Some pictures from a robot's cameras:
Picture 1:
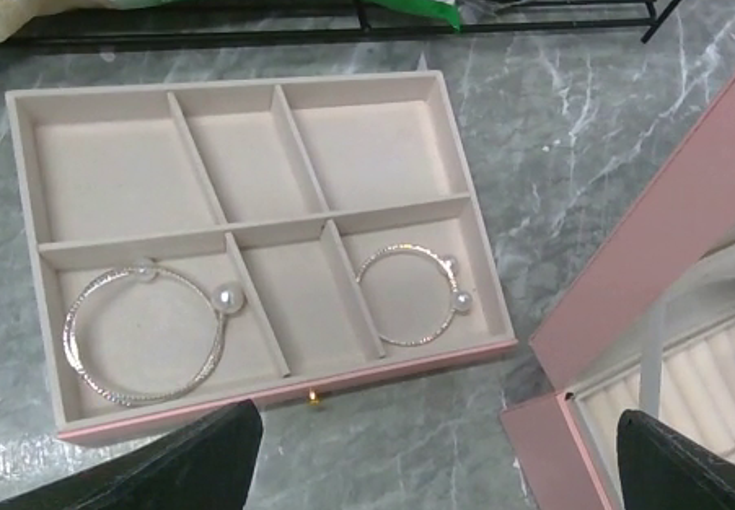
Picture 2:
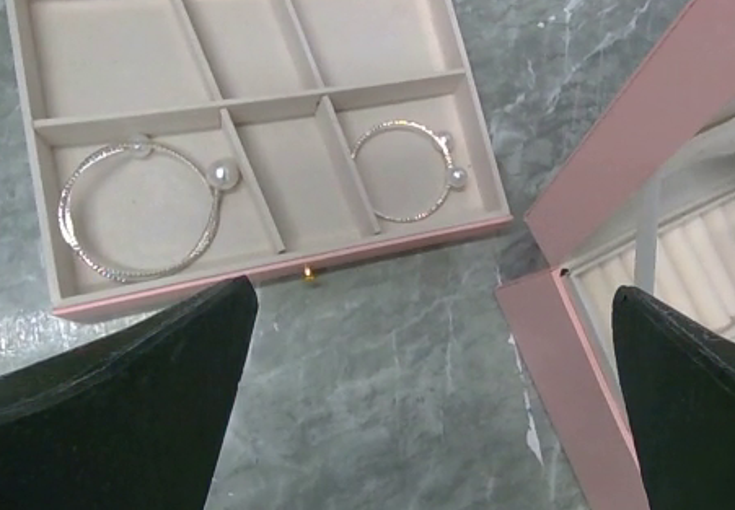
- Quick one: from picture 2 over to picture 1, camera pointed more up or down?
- Up
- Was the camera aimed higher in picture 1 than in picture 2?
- Yes
